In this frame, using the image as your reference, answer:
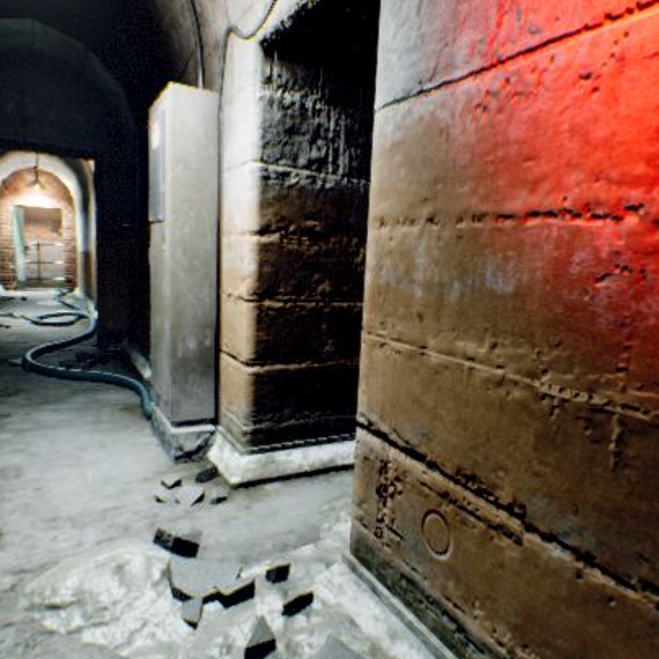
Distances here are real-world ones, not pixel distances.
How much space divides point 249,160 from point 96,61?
3537mm

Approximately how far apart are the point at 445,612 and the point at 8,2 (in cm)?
538

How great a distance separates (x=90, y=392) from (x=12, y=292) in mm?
9935

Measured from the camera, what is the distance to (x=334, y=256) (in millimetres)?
2812

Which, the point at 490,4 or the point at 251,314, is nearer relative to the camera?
the point at 490,4

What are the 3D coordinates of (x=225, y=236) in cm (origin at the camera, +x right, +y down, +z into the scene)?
(-56, -50, 292)

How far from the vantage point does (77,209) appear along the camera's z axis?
44.5 feet

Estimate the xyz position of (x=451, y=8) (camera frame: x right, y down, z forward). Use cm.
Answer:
(30, -78, 128)

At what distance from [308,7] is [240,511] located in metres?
2.13

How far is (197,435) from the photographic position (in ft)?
9.65

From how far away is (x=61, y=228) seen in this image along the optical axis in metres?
18.1

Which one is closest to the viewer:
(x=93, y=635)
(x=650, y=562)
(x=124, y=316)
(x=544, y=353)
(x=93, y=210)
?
(x=650, y=562)

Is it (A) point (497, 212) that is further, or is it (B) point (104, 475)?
(B) point (104, 475)

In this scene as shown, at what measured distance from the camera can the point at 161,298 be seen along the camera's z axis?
2.99 m

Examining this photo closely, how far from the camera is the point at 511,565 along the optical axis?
1121mm

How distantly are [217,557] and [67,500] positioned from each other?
2.92 ft

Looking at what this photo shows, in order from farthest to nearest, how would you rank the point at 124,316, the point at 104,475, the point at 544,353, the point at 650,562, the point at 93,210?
the point at 93,210
the point at 124,316
the point at 104,475
the point at 544,353
the point at 650,562

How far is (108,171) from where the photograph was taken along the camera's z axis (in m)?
6.03

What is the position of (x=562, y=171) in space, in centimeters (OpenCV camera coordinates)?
(46, -31, 100)

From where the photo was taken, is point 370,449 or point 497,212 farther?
point 370,449

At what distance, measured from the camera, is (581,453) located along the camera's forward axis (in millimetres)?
965

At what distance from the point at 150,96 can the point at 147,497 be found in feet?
11.2

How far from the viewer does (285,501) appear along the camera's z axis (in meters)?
2.50
